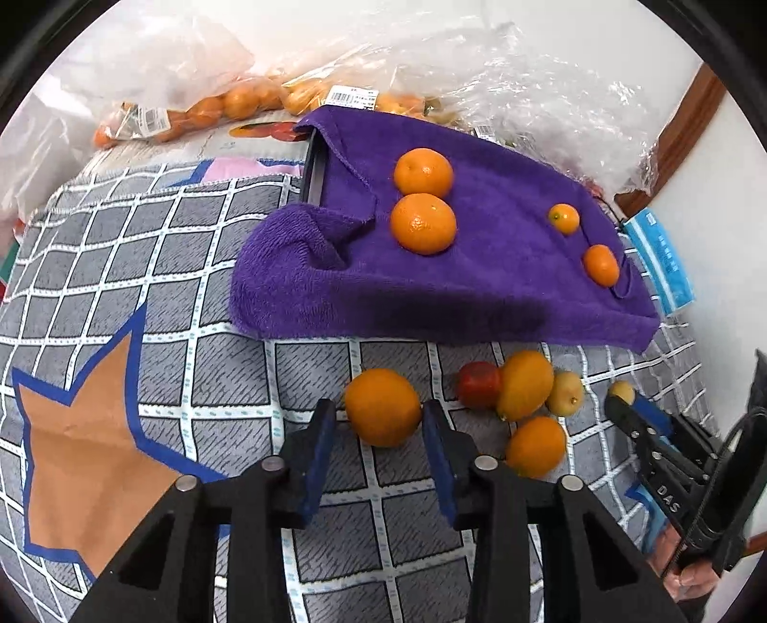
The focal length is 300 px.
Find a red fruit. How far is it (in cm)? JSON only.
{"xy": [478, 384], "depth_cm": 13.5}
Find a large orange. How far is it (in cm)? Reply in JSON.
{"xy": [382, 406], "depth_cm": 11.3}
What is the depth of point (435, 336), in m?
0.154
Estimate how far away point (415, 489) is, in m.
0.121
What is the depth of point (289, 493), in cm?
6.7
